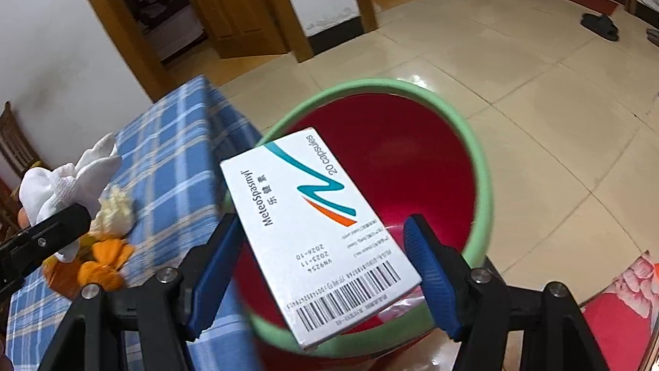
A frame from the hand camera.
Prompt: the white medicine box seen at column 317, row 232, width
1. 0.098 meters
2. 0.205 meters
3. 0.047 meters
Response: 3.

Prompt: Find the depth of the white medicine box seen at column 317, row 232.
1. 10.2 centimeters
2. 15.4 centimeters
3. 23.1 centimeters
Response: 1.

